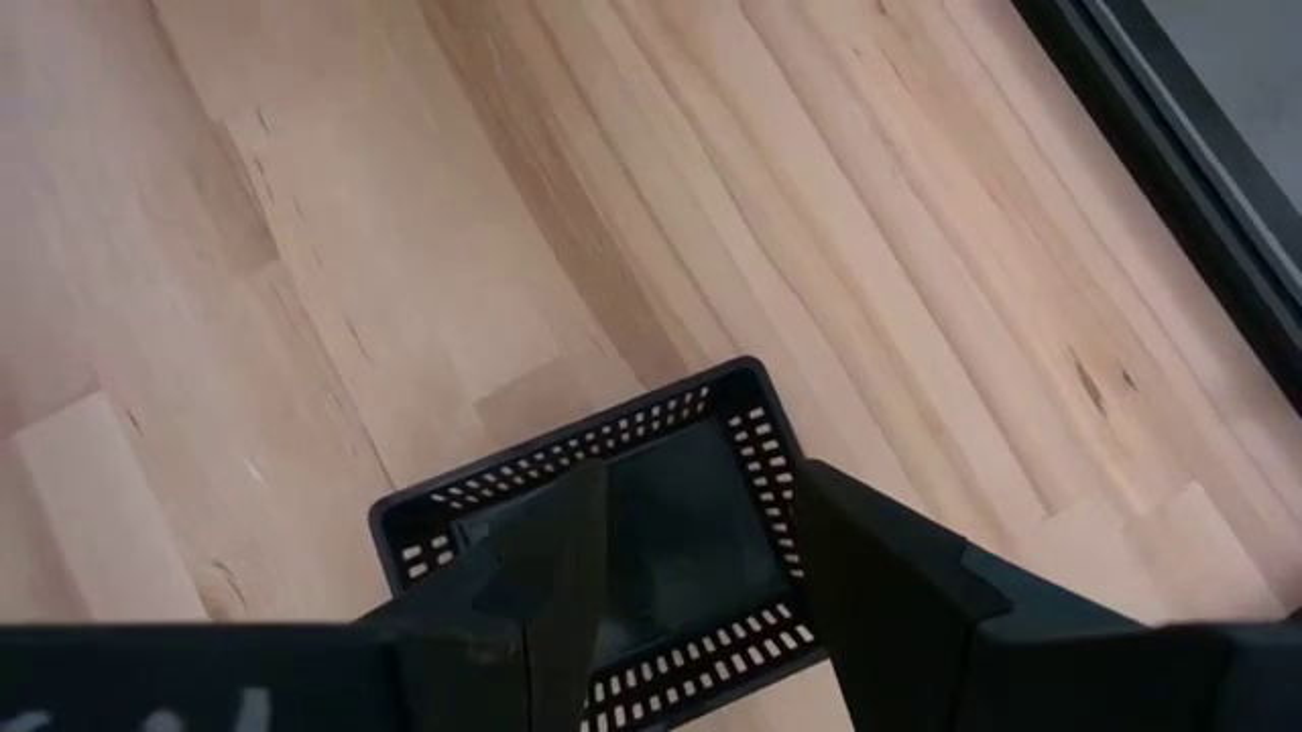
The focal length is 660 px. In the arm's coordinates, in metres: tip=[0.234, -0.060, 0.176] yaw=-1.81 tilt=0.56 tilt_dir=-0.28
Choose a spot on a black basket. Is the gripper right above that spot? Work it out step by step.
Black basket: pixel (698, 448)
Spot straight below the gripper: (656, 494)
Gap right in the picture: about 0.020 m
Gap up in the picture: about 0.021 m
Picture right, in the arm's axes = (cos(yaw), sin(yaw)) = (cos(-1.81), sin(-1.81)) = (-0.237, -0.972)
Picture up, in the arm's axes = (-sin(yaw), cos(yaw)) = (0.972, -0.237)
Move = gap right * picture right + gap up * picture up = 0.020 * (-0.237, -0.972) + 0.021 * (0.972, -0.237) = (0.016, -0.024) m
Target = tip + move = (0.234, -0.060) + (0.016, -0.024) = (0.250, -0.084) m
Length of the move = sqrt(0.016^2 + (-0.024)^2) = 0.029 m
Lined up (within 0.02 m)? 0.029 >= 0.02, so no
